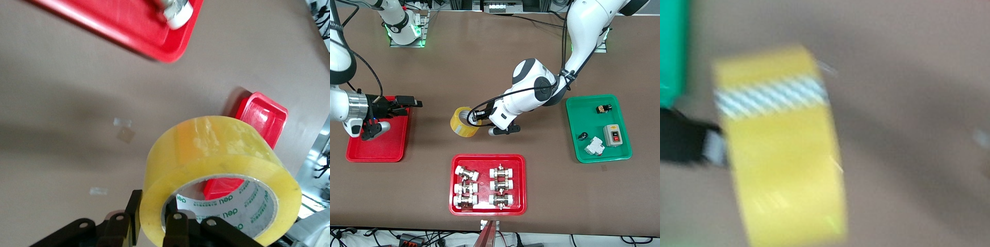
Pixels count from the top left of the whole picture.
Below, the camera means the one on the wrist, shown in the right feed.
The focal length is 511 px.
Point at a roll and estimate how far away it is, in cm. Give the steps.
Location: (780, 151)
Edges: (730, 161), (835, 139)
Span in pixels = sqrt((835 - 730)^2 + (161 - 139)^2) = 107 px
Real span: about 5.6 cm
Distance from the camera = focal length * real span / span in pixels = 511 * 5.6 / 107 = 26.7 cm
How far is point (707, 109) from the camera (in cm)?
75.9
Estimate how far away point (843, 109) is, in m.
0.549
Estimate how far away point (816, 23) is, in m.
0.562
